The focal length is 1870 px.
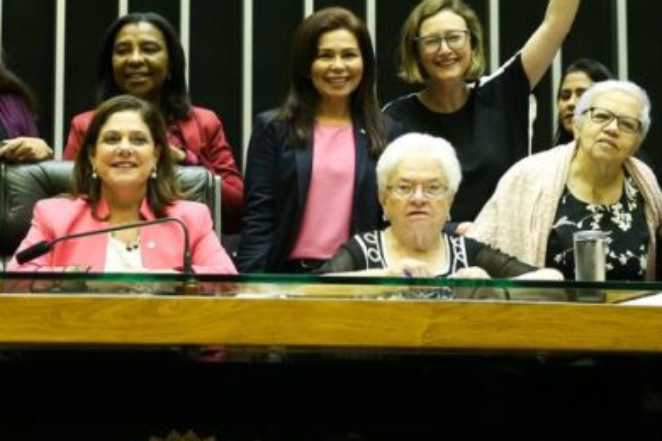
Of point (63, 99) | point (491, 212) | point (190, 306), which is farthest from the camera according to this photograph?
point (63, 99)

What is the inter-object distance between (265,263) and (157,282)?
178 centimetres

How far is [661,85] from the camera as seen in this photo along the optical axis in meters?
6.67

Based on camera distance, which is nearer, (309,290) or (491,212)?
(309,290)

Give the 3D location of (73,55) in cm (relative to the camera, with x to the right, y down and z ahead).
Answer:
(-91, -59, 656)

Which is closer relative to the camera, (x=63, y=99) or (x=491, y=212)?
(x=491, y=212)

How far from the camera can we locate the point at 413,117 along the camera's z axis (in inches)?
178

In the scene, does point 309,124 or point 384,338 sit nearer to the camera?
point 384,338

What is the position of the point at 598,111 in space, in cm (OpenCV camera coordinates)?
(56, -23, 394)

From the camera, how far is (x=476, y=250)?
366 cm

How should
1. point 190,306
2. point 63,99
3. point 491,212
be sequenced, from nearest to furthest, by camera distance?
1. point 190,306
2. point 491,212
3. point 63,99

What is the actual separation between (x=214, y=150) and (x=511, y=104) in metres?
0.74

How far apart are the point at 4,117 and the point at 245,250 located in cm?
66

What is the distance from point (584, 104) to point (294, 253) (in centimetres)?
74

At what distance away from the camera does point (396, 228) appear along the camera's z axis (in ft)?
11.8

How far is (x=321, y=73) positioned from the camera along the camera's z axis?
14.3 feet

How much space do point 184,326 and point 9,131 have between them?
1.98 meters

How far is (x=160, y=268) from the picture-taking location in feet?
11.8

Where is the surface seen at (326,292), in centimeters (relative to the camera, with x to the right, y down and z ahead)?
(-1, 10, 258)

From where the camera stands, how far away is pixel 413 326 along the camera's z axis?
8.49ft

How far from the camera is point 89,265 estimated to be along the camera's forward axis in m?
3.46

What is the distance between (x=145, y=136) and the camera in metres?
3.62

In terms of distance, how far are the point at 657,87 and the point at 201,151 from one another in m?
2.56
